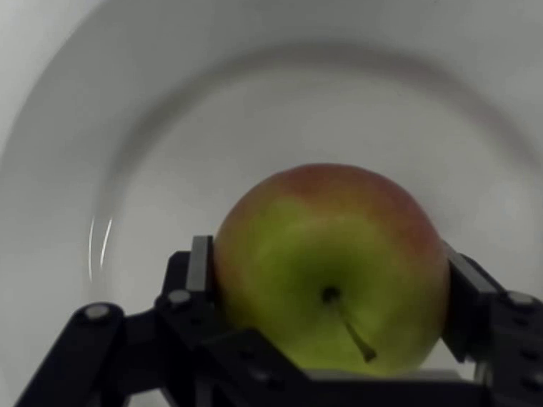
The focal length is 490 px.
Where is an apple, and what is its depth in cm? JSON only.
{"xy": [331, 262], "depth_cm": 13.0}
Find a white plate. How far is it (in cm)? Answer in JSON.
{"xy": [440, 66], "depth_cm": 16.9}
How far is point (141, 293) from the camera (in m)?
0.201
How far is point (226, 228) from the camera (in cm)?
14.5
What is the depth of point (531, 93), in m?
0.160
